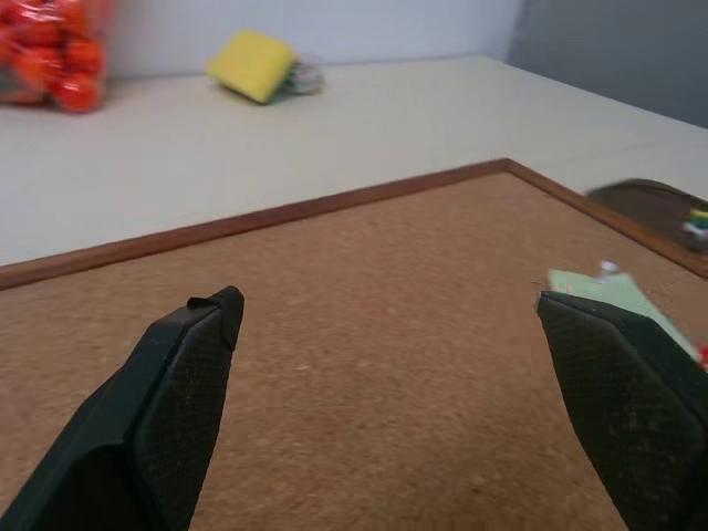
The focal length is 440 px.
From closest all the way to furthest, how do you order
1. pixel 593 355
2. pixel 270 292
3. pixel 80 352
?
1. pixel 593 355
2. pixel 80 352
3. pixel 270 292

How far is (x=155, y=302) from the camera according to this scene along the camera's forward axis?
0.671 ft

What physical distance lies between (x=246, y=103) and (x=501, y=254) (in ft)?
1.100

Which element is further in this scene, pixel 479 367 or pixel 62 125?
pixel 62 125

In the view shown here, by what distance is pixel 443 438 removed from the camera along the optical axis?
0.158 m

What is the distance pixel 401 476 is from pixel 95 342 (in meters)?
0.136

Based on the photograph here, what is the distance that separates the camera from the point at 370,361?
18.5 cm

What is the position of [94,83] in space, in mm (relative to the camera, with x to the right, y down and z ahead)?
(-248, -177, 413)

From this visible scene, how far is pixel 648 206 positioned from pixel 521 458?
0.847 ft

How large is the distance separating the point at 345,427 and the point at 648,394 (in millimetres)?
113

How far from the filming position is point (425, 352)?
0.625 ft

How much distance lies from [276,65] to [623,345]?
1.575ft

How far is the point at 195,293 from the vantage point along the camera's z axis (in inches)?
8.31

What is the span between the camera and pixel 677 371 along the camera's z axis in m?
0.063

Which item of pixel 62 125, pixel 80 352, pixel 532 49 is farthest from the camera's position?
pixel 532 49

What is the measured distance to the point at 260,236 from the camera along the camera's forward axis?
0.831 ft

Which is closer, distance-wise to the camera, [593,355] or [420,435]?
[593,355]

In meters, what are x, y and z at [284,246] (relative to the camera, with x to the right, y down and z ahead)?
(-0.039, -0.013, 0.247)

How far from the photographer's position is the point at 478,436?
6.28 inches

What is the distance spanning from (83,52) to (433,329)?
1.398 ft

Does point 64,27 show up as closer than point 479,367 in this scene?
No

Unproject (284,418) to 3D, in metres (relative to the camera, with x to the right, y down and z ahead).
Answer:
(-0.025, 0.055, 0.160)

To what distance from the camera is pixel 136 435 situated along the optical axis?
0.058 metres
